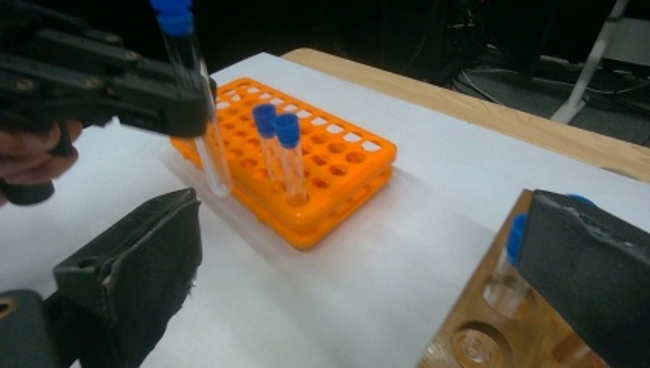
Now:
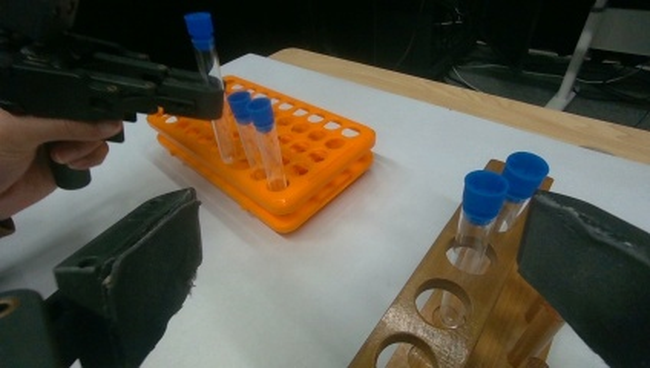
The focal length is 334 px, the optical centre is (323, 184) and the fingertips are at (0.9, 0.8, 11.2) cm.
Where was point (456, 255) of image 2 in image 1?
[493, 295]
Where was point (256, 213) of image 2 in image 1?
[273, 227]
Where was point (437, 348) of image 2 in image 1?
out of view
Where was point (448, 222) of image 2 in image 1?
[484, 258]
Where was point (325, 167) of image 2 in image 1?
[347, 183]
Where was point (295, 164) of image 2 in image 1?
[315, 177]
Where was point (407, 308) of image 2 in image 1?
[445, 353]
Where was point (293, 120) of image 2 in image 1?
[312, 129]
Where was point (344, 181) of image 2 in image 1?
[363, 196]
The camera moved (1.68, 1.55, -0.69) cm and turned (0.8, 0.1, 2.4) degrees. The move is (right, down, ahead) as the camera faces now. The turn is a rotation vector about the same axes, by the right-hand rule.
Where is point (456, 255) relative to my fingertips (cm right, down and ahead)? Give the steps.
Match in image 1: (493, 295)
Lens distortion: small
Corrected for the turn = (493, 295) rotated by (-0.8, -0.1, -2.4) degrees = (498, 293)
Parallax in x = 498 − 456 = 42 px
Pixels from centre = 498 − 323 = 175 px
Depth = (focal length × move right − pixels from centre × move ahead) / parallax = (334 × 1.68 − 175 × (-0.69)) / 42 = (561.12 − (-120.75)) / 42 = 681.87 / 42 = 16.2 cm
Right of the camera = (x − centre x) × depth / focal length = (456 − 323) × 16.2 / 334 = 6.5 cm
Down from the camera = (y − centre y) × depth / focal length = (255 − 184) × 16.2 / 334 = 3.4 cm
From the fingertips = (right, down, depth) − fingertips = (6.5, 3.4, 16.2) − (0.9, 0.8, 11.2) = (5.6, 2.6, 5.0) cm
Between the fingers? no
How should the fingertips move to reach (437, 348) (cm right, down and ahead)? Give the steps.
Match in image 1: out of view, so can't triangulate
Depth ≈ 12.5 cm
Right of the camera = (x − centre x) × depth / focal length = (437 − 323) × 12.5 / 334 = 4.3 cm
Down from the camera = (y − centre y) × depth / focal length = (348 − 184) × 12.5 / 334 = 6.1 cm
From the fingertips = (right, down, depth) − fingertips = (4.3, 6.1, 12.5) − (0.9, 0.8, 11.2) = (3.4, 5.3, 1.3) cm
Between the fingers? no
